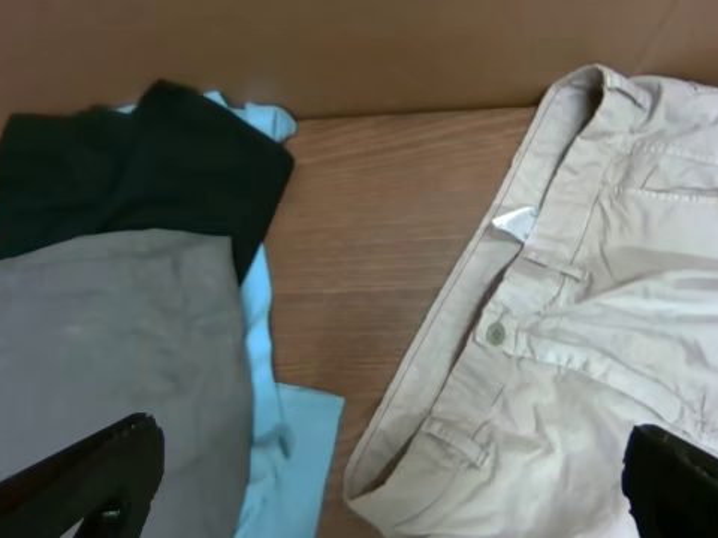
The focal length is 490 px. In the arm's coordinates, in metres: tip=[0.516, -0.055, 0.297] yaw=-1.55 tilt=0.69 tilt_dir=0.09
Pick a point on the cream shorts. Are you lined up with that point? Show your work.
Cream shorts: pixel (672, 308)
Spot straight below the gripper: (417, 401)
Gap right in the image ≈ 0.205 m
Gap up in the image ≈ 0.074 m
Image right, in the arm's axes = (cos(yaw), sin(yaw)) = (cos(-1.55), sin(-1.55)) = (0.021, -1.000)
Image up, in the arm's axes = (-sin(yaw), cos(yaw)) = (1.000, 0.021)
Move = gap right · image right + gap up · image up = 0.205 · (0.021, -1.000) + 0.074 · (1.000, 0.021) = (0.078, -0.203) m
New position = tip + move = (0.516, -0.055) + (0.078, -0.203) = (0.594, -0.258) m
Distance to move = √(0.078² + (-0.203)²) = 0.217 m
Lined up (within 0.02 m)? 0.217 ≥ 0.02, so no
